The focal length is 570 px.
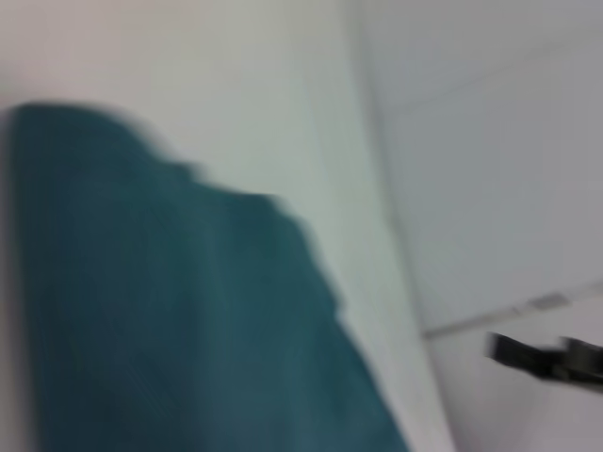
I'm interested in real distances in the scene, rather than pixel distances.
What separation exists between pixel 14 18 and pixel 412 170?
747 mm

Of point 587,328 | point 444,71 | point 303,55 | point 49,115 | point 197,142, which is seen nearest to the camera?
point 49,115

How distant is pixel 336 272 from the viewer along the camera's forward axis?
1.768 feet

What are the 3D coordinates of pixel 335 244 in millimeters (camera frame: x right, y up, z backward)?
(40, -14, -558)

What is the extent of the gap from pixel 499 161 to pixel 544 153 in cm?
6.0

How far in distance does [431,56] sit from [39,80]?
2.683 ft

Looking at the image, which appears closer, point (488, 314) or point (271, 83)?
point (271, 83)

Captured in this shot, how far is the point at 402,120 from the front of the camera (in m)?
0.956

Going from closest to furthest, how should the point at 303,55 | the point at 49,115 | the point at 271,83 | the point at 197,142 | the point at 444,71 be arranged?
the point at 49,115 < the point at 197,142 < the point at 271,83 < the point at 303,55 < the point at 444,71

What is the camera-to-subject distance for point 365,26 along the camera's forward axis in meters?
1.016

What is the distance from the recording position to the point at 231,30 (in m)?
0.464

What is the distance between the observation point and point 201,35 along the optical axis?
412 mm

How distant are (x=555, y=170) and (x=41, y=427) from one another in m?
0.777

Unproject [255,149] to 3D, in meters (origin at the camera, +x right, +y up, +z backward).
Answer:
(-0.031, 0.063, -0.446)

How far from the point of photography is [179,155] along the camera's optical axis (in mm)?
339

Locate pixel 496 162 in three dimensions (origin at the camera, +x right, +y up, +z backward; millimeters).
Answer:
(300, 101, -862)

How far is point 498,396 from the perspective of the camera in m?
0.791

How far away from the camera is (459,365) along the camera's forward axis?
2.700 feet

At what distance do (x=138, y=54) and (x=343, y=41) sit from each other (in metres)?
0.559

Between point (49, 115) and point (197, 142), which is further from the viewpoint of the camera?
point (197, 142)

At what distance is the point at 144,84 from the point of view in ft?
1.076

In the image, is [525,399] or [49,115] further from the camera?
[525,399]

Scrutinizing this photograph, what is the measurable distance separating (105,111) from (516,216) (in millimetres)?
682
